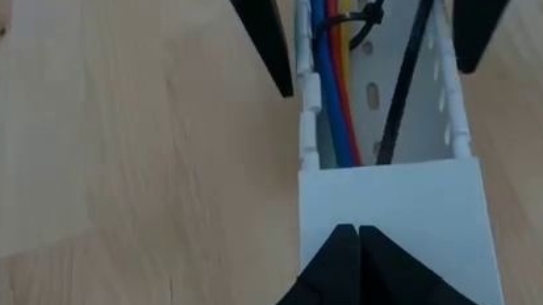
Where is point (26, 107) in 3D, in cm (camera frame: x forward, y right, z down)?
(23.3, -12.5, -2.3)

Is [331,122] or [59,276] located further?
[59,276]

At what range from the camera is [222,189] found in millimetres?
186

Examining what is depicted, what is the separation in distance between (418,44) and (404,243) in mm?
73

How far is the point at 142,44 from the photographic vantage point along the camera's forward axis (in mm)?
231

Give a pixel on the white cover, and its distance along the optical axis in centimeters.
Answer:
[393, 214], 11.4 centimeters

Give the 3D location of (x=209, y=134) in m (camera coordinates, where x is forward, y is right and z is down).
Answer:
(0.199, -0.027, -0.008)

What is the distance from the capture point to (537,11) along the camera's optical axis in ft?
0.598

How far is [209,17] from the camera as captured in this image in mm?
227

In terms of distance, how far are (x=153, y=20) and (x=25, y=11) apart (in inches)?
3.33

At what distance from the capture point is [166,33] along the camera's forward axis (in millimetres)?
230

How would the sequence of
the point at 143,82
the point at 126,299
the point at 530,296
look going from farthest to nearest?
the point at 143,82
the point at 126,299
the point at 530,296

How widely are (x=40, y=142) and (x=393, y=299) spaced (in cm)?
20.7

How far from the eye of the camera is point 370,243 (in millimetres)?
90

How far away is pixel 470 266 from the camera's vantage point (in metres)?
0.105

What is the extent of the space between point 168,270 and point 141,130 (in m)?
0.069

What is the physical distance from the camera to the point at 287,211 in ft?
0.575

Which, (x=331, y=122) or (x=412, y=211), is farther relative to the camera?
(x=331, y=122)
